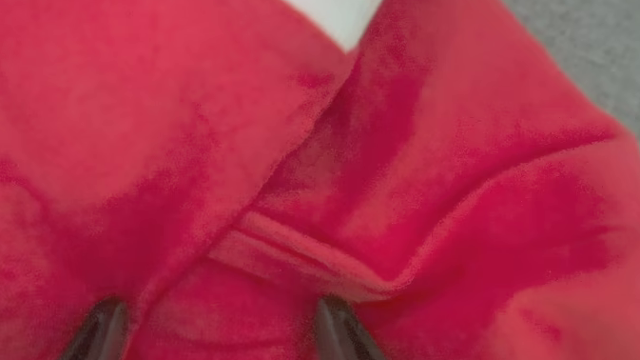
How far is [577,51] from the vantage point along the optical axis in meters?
0.156

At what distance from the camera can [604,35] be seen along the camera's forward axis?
160 millimetres

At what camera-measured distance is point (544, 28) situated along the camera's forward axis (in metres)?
0.157

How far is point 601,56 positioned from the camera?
157 mm
